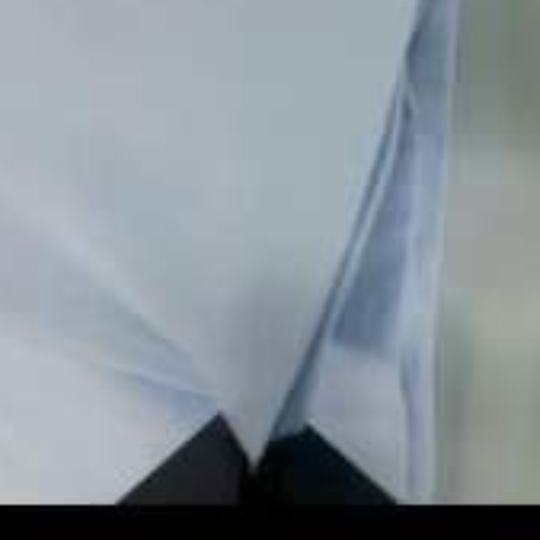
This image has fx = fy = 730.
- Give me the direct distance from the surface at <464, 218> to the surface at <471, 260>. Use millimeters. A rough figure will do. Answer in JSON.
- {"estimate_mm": 11}
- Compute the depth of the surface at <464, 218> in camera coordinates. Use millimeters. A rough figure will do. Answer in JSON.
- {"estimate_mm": 177}
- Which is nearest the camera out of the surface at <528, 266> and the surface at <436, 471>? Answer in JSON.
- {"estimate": "surface at <528, 266>"}
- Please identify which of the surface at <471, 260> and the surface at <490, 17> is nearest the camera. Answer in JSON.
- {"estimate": "surface at <490, 17>"}
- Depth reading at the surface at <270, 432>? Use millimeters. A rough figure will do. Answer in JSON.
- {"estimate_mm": 170}
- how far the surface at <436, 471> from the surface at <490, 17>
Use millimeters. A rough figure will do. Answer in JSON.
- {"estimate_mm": 129}
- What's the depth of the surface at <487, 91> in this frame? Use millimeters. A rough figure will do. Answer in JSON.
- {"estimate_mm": 160}
